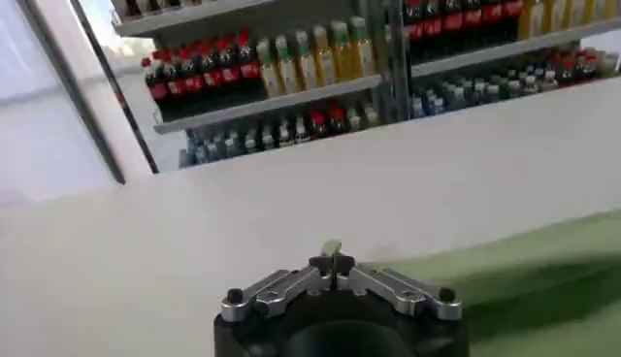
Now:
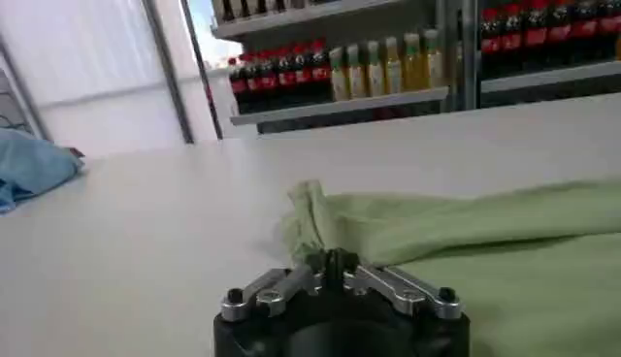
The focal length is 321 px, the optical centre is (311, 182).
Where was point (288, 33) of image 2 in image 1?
[206, 25]
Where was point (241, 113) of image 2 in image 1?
[165, 120]
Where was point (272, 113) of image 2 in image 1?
[201, 117]
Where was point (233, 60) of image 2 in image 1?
[147, 61]
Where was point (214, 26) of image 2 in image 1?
[117, 22]
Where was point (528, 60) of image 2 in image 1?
[449, 44]
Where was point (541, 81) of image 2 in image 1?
[462, 64]
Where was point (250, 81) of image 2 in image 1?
[171, 83]
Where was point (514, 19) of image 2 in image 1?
[433, 5]
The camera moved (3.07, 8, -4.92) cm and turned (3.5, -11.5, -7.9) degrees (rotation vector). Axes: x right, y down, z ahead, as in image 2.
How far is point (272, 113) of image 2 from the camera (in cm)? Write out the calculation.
Same point in image 1: (201, 117)
Lens distortion: small
Without the rotation = (201, 117) rotated by (-3.5, 11.5, 7.9) degrees = (278, 130)
Parallax in y = 130 - 113 = 17 px
Pixels from centre = 130 - 182 = -52 px
Depth = (focal length * move down - pixels from centre * move ahead) / parallax = (321 * 8 - (-52) * (-4.92)) / 17 = (2568 - 255.84) / 17 = 2312.16 / 17 = 136.0 cm
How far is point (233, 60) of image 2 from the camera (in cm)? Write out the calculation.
Same point in image 1: (147, 61)
Lens distortion: small
Without the rotation = (147, 61) rotated by (-3.5, 11.5, 7.9) degrees = (239, 75)
Parallax in y = 75 - 60 = 15 px
Pixels from centre = 75 - 182 = -107 px
Depth = (focal length * move down - pixels from centre * move ahead) / parallax = (321 * 8 - (-107) * (-4.92)) / 15 = (2568 - 526.44) / 15 = 2041.56 / 15 = 136.1 cm
